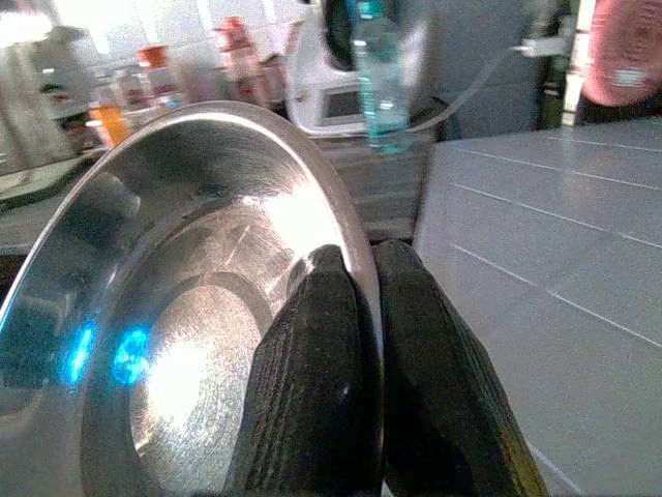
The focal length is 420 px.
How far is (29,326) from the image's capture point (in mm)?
157

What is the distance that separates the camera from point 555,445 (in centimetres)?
18.5

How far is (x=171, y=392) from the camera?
14.6 cm

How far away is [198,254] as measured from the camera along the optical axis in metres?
0.16

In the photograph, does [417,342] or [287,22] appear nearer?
[417,342]

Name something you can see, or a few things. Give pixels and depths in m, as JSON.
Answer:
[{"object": "plate", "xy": [186, 341], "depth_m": 0.149}]

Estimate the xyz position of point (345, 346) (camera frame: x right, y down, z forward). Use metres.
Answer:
(0.002, 0.015, 0.063)

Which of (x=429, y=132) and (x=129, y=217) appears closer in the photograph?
(x=129, y=217)

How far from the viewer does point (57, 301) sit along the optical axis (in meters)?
0.16

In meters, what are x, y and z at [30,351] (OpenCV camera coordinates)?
(-0.113, 0.040, 0.156)

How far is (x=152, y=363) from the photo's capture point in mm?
156

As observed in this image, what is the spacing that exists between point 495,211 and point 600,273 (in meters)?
0.13

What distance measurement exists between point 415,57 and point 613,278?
598mm

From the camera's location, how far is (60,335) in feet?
0.53

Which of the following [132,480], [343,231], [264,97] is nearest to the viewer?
[343,231]

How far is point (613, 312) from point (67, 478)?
0.945ft

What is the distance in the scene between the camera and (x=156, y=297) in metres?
0.16

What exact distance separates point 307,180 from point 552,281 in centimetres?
25.5
